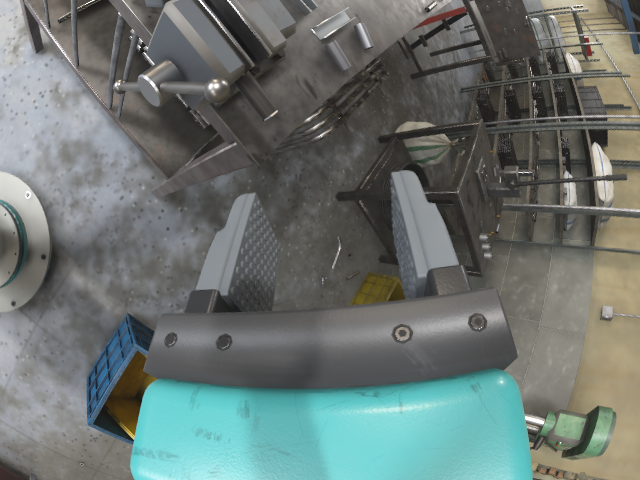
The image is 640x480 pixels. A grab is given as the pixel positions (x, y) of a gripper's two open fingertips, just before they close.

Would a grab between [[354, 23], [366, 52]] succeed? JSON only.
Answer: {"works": true}

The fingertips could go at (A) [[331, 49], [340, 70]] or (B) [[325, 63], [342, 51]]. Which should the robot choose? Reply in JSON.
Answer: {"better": "B", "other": "too_narrow"}

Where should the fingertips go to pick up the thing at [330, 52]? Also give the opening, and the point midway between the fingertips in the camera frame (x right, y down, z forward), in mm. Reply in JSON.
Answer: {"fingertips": [[323, 41], [343, 75]], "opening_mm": 79, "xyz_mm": [26, -346, 475]}

